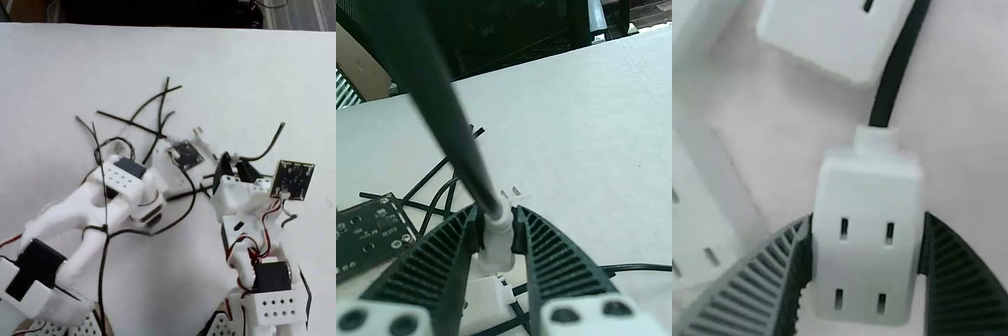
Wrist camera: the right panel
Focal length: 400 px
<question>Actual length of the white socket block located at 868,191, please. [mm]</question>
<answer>Roughly 53 millimeters.</answer>
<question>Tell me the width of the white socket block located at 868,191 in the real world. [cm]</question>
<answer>Roughly 2.8 centimeters.</answer>
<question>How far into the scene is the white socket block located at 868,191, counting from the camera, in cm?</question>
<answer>I'd estimate 10.0 centimeters.</answer>
